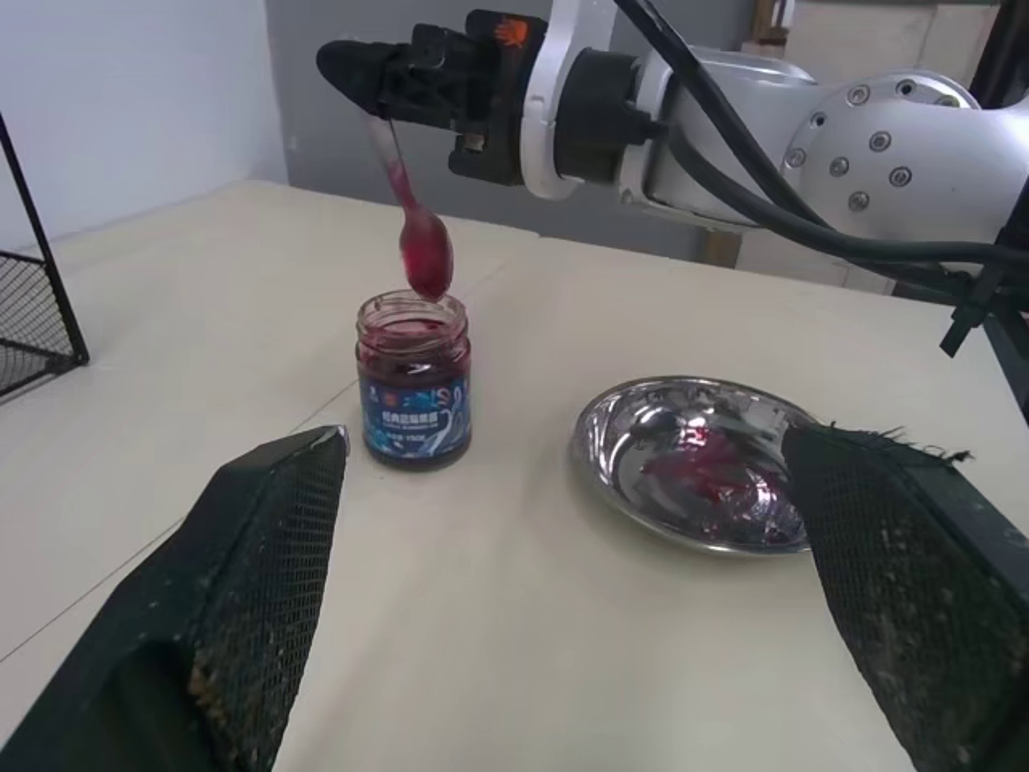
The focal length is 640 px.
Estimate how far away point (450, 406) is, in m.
0.313
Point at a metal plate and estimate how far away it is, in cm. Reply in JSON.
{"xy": [680, 451], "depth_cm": 34.0}
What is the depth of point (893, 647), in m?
0.072
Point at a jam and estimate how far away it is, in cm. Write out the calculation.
Position in the image: (412, 338)
Opposite edges: (359, 379), (468, 379)
Size in the image = 468 - 359 = 109 px
Real size ≈ 5.2 cm
Depth = focal length × real size / size in the image = 640 × 5.2 / 109 = 30.5 cm
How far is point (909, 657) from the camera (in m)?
0.069
